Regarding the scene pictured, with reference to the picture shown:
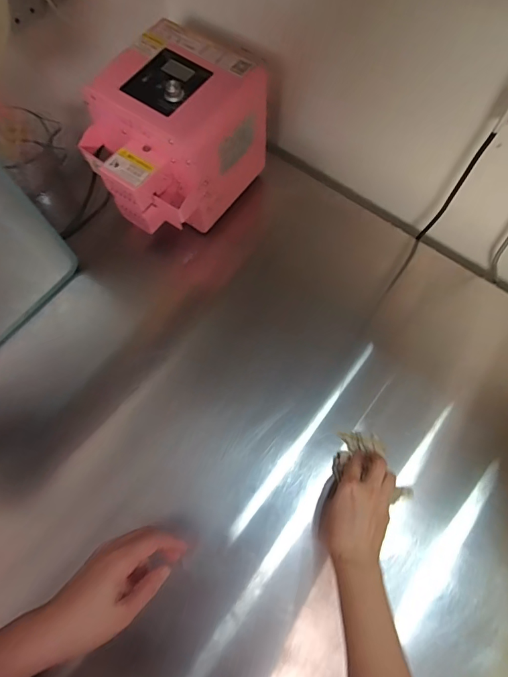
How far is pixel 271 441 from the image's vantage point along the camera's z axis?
66.00 inches

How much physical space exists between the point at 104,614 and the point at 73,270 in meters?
0.48

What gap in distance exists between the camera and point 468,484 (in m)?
1.56

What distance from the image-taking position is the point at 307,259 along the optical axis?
1414 millimetres

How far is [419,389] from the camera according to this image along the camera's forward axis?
144.9cm

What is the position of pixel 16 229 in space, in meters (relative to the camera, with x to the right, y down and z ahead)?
(-0.356, -0.163, 0.592)

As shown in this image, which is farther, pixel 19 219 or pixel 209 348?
pixel 209 348

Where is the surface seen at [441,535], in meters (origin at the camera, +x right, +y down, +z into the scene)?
(0.769, 0.807, 1.622)

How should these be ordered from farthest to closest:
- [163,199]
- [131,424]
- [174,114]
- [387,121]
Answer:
[131,424] → [387,121] → [163,199] → [174,114]

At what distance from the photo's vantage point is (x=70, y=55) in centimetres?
59.8

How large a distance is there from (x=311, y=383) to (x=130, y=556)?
1.38 m

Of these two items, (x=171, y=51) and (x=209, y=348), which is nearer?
(x=171, y=51)

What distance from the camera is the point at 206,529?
1.57m

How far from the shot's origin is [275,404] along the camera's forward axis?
67.05 inches

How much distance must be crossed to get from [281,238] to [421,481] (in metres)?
1.05

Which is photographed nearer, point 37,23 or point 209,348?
point 37,23

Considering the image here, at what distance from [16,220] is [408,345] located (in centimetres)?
129.4

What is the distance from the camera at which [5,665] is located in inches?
12.15

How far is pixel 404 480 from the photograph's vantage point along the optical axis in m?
1.64

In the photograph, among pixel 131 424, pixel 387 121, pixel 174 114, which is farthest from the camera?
pixel 131 424

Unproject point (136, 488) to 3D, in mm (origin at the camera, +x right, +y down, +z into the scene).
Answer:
(-460, 588, 1545)

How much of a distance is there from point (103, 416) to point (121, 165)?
769 mm

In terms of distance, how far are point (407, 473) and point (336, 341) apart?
2.048 feet
